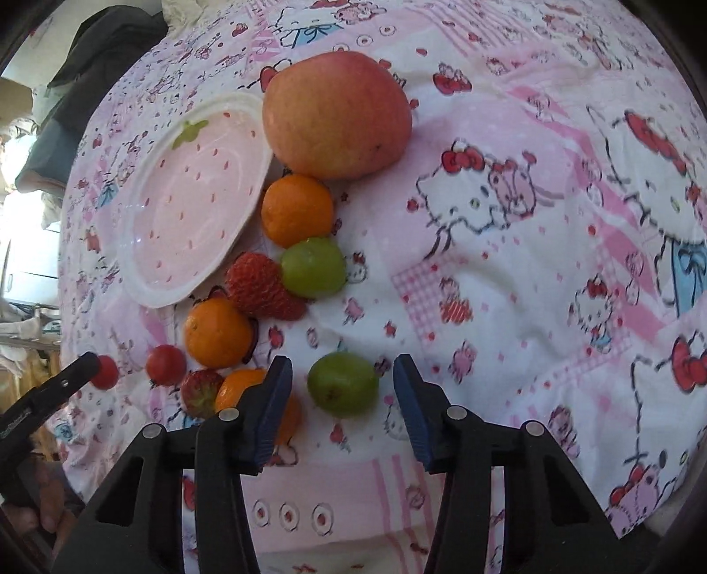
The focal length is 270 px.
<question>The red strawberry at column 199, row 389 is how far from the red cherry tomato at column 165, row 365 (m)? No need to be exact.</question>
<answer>0.06</answer>
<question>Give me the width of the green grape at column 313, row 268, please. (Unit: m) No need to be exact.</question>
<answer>0.03</answer>
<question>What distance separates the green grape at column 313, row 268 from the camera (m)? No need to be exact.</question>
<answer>0.13</answer>
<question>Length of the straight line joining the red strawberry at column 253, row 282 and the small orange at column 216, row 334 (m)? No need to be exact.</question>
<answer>0.04</answer>
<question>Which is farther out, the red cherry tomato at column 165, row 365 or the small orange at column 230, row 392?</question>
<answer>red cherry tomato</answer>
